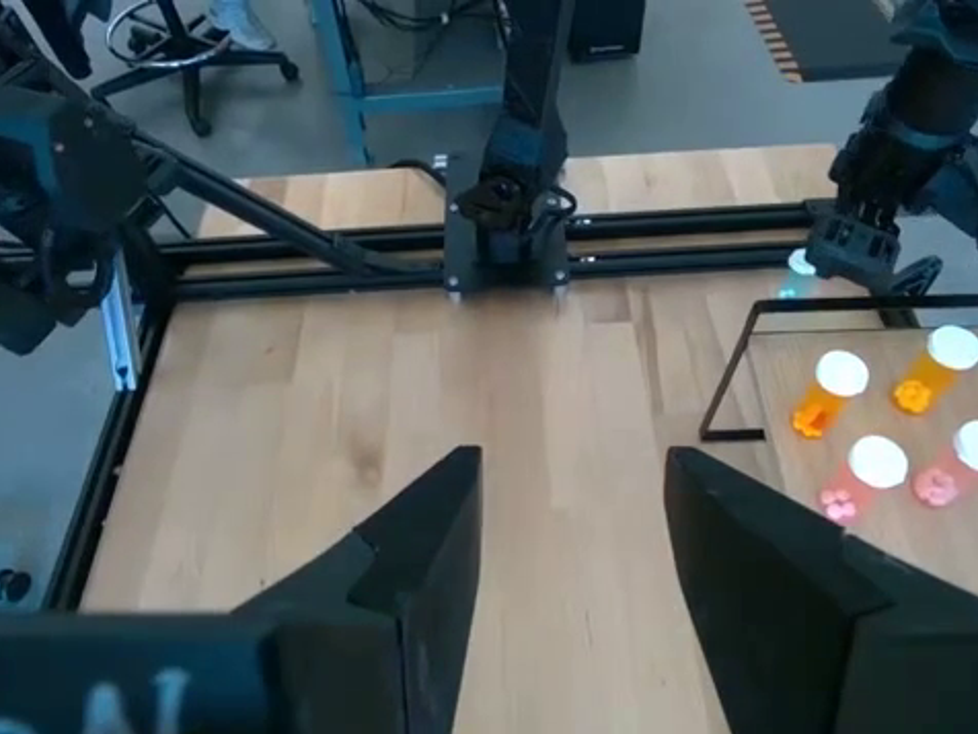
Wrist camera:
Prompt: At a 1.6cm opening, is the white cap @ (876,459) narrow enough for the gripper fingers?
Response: no

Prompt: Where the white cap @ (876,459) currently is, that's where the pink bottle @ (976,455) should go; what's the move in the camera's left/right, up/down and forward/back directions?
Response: left: 5.1cm, down: 0.2cm and forward: 0.2cm

